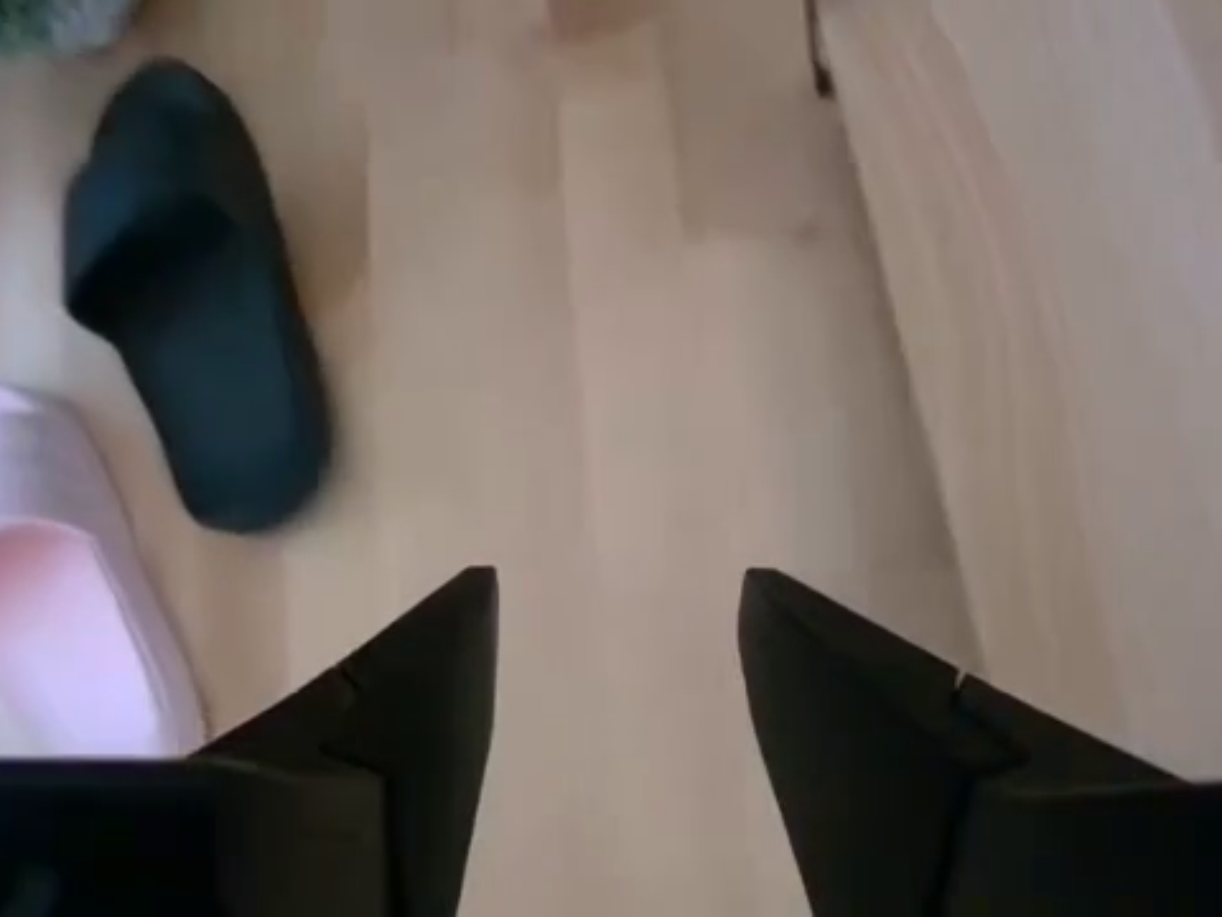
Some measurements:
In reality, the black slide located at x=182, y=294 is 3.8 in wide.
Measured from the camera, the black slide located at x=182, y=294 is 14.5 in away.
